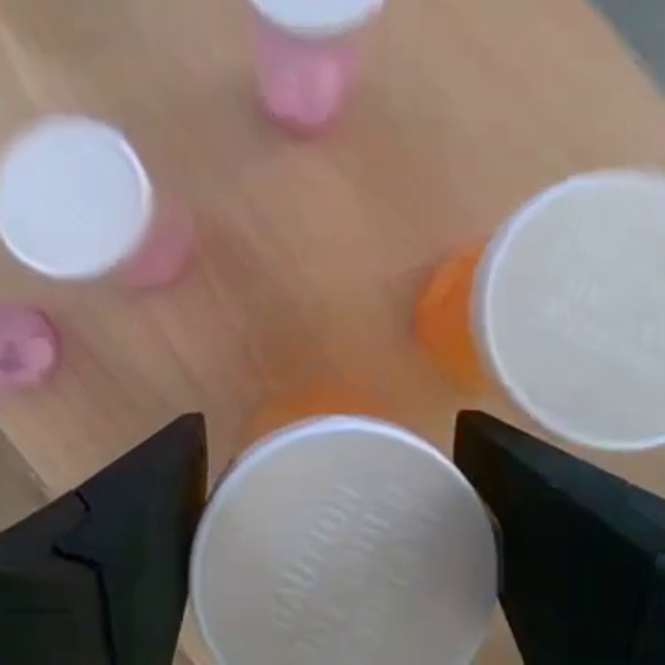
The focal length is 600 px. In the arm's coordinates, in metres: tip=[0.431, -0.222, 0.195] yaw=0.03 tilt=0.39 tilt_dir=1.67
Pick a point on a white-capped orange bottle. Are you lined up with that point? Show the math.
White-capped orange bottle: at (344, 544)
Spot straight below the gripper: (341, 435)
Offset right in the picture ≈ -0.001 m
Offset up in the picture ≈ -0.010 m
Picture right, in the arm's axes = (cos(yaw), sin(yaw)) = (cos(0.03), sin(0.03)) = (1.000, 0.030)
Picture up, in the arm's axes = (-sin(yaw), cos(yaw)) = (-0.030, 1.000)
Move = offset right * picture right + offset up * picture up = -0.001 * (1.000, 0.030) + (-0.010) * (-0.030, 1.000) = (-0.001, -0.010) m
New position = tip + move = (0.431, -0.222) + (-0.001, -0.010) = (0.430, -0.232) m
Length of the move = sqrt((-0.001)^2 + (-0.010)^2) = 0.010 m
Lined up (within 0.02 m)? 0.010 < 0.02, so yes
